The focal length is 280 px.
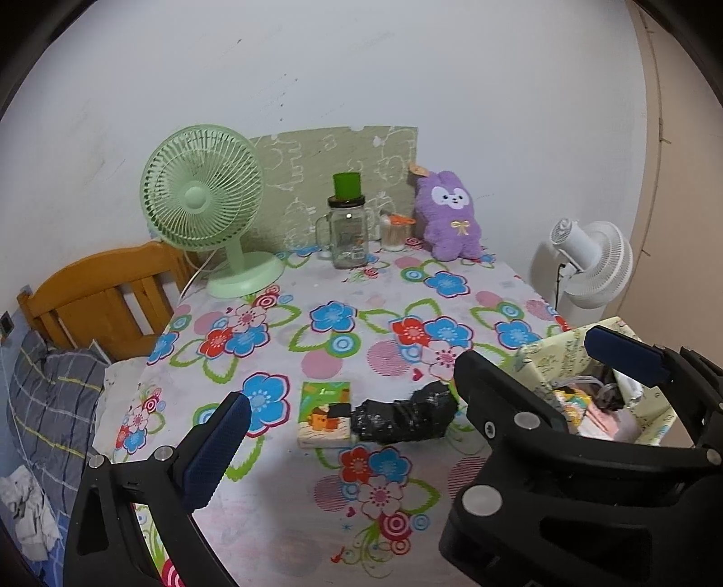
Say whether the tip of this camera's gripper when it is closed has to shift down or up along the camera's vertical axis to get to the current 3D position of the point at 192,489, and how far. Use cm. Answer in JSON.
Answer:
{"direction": "down", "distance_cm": 1.9}

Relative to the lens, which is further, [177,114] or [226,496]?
[177,114]

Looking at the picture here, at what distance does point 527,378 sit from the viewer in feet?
0.672

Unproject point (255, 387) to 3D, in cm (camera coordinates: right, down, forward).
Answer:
(-13.6, 9.0, 32.1)

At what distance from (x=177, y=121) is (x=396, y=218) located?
22.11 inches

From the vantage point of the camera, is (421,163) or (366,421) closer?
(366,421)

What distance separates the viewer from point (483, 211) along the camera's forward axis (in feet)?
2.226

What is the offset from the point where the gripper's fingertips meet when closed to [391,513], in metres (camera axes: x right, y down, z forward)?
(0.024, 0.139, 0.070)

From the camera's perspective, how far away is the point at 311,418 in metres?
0.257

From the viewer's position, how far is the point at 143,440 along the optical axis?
24.1cm

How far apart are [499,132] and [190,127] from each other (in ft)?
2.267

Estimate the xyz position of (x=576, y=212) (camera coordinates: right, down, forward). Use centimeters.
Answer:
(73.9, -36.1, 71.1)

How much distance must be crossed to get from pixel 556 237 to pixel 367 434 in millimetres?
745

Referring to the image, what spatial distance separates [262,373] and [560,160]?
95.3 centimetres

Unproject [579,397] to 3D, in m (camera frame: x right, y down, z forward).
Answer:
(0.227, 0.086, 0.220)

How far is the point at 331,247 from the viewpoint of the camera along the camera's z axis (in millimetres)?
531

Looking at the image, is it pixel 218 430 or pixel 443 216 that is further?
pixel 443 216

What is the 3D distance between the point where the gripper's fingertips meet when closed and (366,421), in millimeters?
137

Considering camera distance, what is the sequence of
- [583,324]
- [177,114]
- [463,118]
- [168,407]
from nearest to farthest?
[168,407] < [177,114] < [463,118] < [583,324]

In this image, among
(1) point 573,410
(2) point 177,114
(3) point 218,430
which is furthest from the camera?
(2) point 177,114

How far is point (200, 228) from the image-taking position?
36.7cm

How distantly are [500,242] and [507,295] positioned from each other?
1.200 feet

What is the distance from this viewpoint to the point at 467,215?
1.806 ft

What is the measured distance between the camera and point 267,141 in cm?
49.1

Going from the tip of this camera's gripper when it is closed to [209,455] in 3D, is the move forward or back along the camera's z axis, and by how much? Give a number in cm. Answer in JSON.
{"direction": "back", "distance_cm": 5.6}

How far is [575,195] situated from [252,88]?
99.0 centimetres

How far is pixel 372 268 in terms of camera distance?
21.77 inches
